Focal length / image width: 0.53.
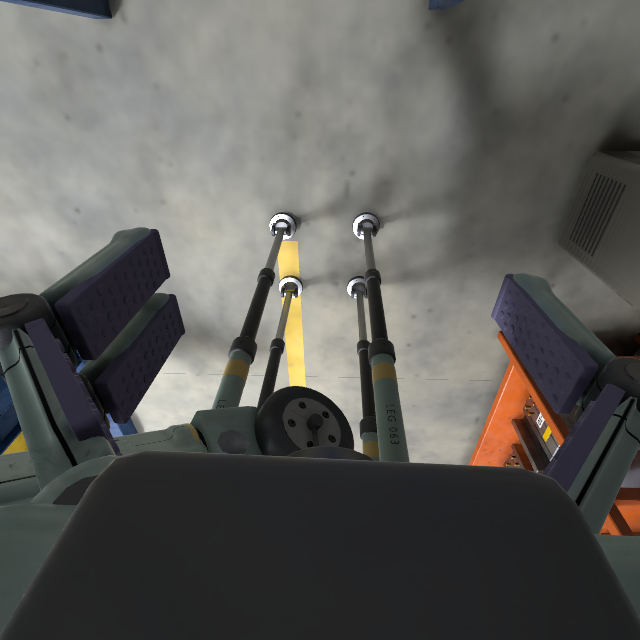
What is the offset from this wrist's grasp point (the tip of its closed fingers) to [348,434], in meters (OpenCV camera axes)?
(0.026, 0.136, 0.252)

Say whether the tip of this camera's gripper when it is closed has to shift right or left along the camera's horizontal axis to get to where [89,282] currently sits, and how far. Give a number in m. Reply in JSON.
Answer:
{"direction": "left", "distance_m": 0.064}

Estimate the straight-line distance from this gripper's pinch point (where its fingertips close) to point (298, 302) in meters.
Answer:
1.345

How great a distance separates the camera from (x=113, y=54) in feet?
3.313

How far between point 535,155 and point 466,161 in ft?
0.687

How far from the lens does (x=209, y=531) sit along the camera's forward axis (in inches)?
0.76

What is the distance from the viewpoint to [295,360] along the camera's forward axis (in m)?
1.664

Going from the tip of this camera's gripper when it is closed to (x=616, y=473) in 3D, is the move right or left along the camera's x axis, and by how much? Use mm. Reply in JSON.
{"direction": "right", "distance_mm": 52}

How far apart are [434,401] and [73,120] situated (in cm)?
183.2

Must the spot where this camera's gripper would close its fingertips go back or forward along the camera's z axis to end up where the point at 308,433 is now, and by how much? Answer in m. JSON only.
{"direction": "forward", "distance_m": 0.226}

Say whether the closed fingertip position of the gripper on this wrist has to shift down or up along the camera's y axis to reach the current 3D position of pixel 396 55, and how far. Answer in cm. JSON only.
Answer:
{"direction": "up", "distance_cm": 72.2}

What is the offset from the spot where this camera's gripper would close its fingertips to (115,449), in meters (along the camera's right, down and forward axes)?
(-0.042, 0.035, -0.069)

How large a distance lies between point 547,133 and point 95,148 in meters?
1.428

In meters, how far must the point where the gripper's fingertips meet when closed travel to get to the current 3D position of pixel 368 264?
0.891

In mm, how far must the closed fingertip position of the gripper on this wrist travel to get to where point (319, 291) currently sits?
1309

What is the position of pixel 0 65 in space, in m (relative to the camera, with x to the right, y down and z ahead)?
(-0.937, -0.747, 1.038)

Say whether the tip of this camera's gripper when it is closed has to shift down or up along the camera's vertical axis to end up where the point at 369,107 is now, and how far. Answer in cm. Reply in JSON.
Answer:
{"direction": "up", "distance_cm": 62.3}

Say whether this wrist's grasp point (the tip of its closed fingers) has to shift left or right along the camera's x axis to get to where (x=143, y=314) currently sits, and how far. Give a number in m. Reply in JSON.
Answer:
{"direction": "left", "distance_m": 0.066}

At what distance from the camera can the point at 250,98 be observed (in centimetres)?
105.7

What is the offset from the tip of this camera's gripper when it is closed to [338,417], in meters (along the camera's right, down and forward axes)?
(0.016, 0.120, 0.263)
